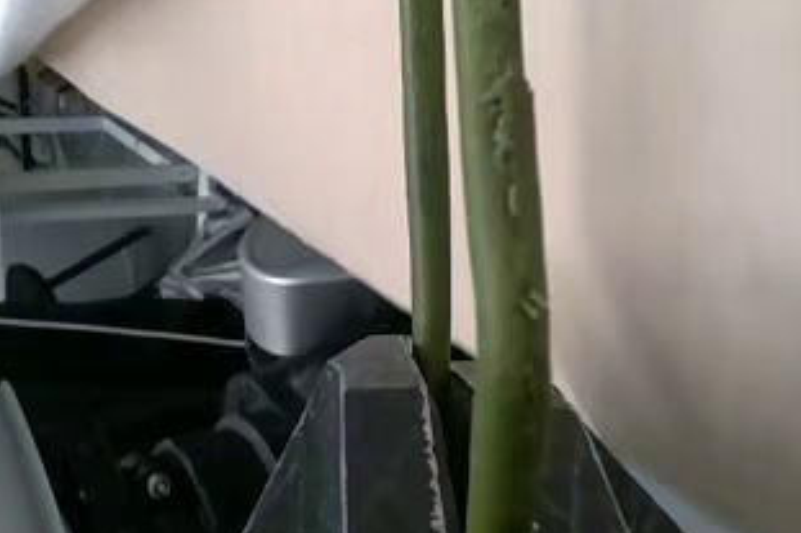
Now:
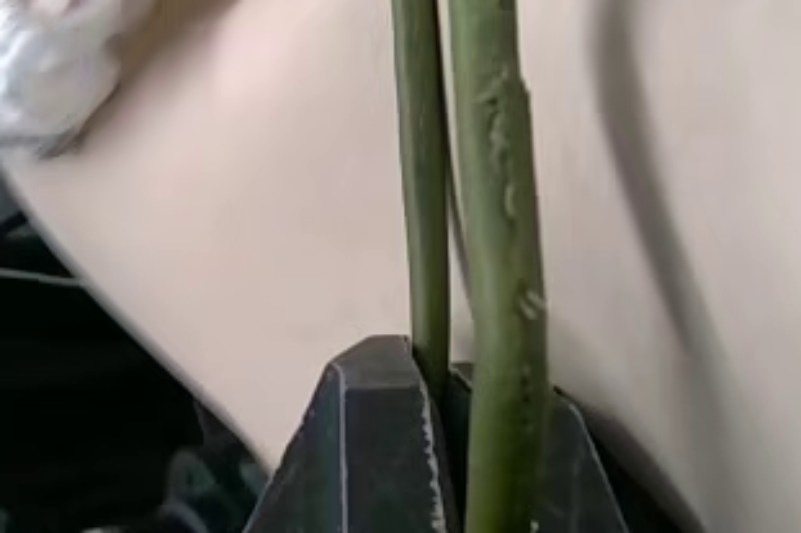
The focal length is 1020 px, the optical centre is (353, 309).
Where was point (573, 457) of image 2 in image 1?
on the gripper
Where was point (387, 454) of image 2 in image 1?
on the gripper
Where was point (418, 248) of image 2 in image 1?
on the gripper
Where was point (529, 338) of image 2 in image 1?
on the gripper
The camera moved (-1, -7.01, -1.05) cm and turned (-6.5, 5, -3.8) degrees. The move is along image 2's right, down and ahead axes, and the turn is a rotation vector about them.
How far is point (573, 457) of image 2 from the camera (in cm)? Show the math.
Same point in image 1: it moves with the camera, so can't triangulate
Depth by eye ≈ 6.9 cm
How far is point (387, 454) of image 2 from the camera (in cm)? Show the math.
Same point in image 1: it moves with the camera, so can't triangulate
Depth by eye ≈ 6.8 cm
